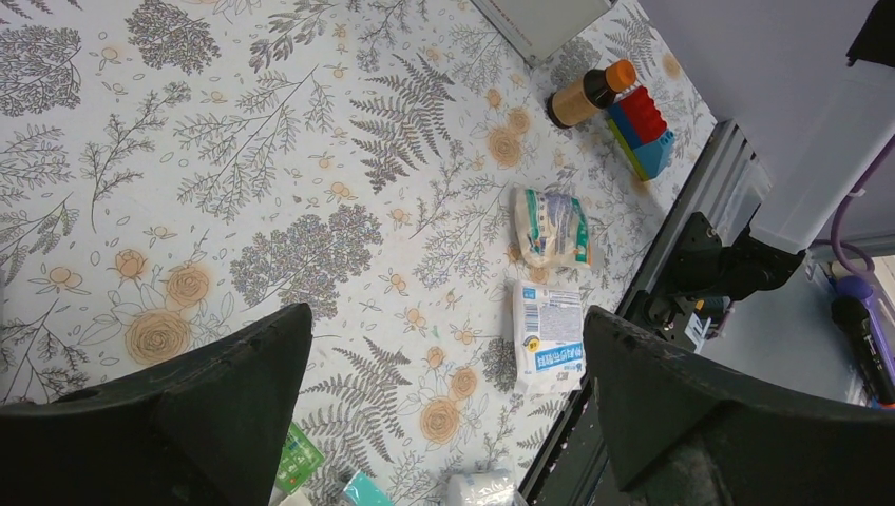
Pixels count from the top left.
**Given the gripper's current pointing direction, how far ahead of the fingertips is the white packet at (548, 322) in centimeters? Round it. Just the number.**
17

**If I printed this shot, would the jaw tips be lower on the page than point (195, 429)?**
no

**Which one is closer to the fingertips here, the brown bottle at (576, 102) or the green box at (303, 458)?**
green box

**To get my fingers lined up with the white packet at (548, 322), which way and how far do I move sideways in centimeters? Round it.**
right 10

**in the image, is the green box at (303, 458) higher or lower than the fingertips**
lower

